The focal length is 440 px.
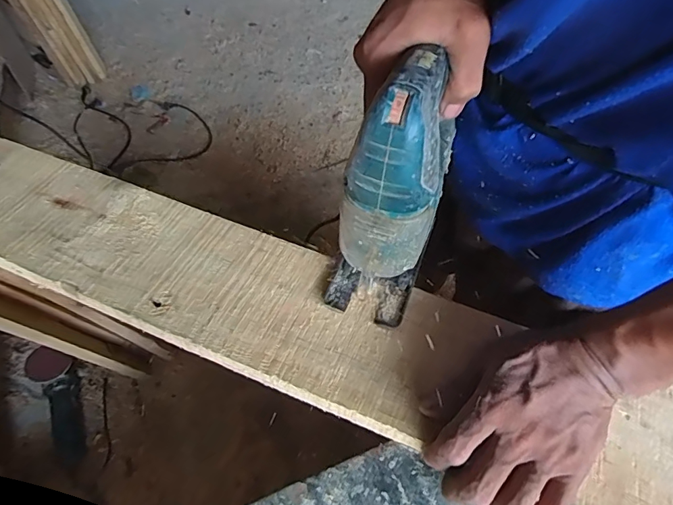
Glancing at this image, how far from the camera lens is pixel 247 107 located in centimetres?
189.6

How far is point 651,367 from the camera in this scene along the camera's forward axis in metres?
0.280

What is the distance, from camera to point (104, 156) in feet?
5.590

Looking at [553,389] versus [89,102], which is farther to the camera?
[89,102]

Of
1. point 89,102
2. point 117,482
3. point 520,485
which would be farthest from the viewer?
point 89,102

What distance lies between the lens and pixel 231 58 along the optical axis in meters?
2.157

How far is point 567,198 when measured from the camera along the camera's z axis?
36.0 cm

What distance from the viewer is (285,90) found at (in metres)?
1.968

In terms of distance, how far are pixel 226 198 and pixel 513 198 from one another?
1.305 meters

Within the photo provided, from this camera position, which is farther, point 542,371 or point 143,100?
point 143,100

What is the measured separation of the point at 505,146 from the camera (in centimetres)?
37.9

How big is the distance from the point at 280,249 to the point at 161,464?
876 mm

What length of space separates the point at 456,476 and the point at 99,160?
5.832ft

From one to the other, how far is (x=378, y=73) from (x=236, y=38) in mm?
2318

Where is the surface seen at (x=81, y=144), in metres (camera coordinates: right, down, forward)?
(-0.993, -0.422, 1.727)

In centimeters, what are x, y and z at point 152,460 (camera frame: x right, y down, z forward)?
(-43.6, 49.4, 105.0)

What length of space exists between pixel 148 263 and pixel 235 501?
0.778 metres

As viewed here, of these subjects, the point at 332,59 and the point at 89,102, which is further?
the point at 332,59

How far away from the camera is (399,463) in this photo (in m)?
0.332

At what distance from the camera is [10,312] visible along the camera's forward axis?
808 millimetres

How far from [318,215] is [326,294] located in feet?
3.828

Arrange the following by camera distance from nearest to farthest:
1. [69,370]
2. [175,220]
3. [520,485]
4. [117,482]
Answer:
[520,485]
[175,220]
[117,482]
[69,370]

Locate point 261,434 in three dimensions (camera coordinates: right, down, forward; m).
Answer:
(-0.182, 0.441, 1.073)
